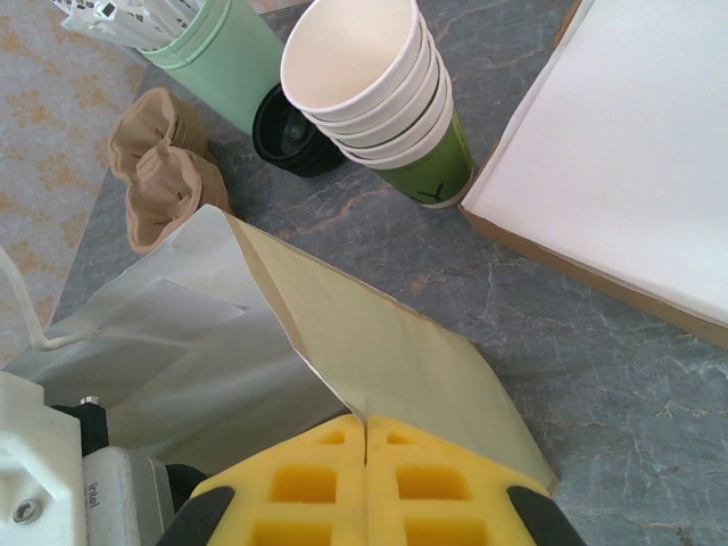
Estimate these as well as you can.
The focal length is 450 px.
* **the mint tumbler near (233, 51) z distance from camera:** 41 cm
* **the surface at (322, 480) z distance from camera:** 7 cm
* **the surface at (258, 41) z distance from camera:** 43 cm
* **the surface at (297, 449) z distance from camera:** 7 cm
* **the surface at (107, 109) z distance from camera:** 73 cm
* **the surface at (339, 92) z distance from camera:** 27 cm
